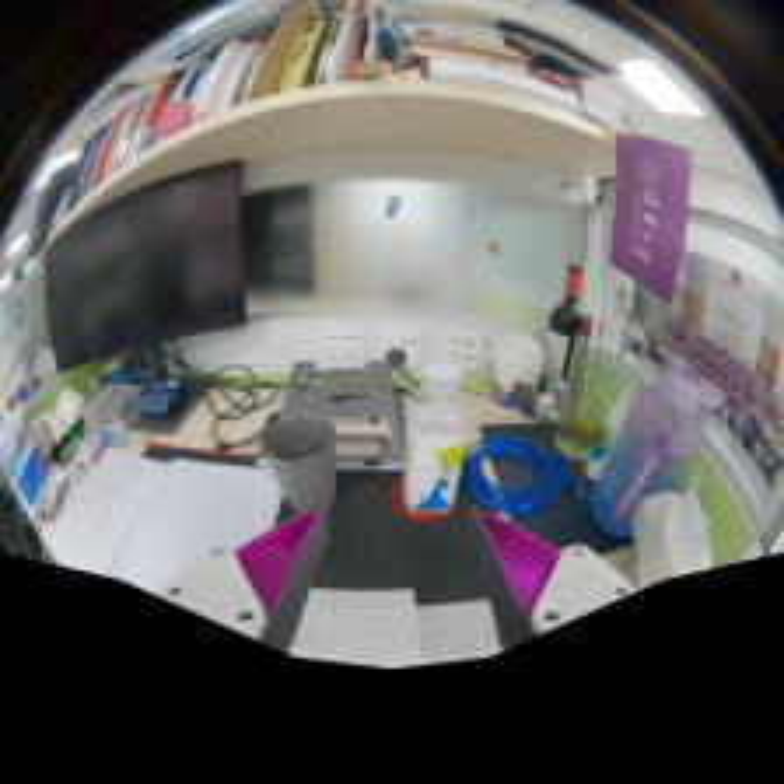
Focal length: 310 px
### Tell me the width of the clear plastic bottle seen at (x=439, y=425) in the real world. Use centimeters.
5.4 centimetres

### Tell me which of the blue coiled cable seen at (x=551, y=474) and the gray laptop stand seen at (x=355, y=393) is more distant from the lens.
the gray laptop stand

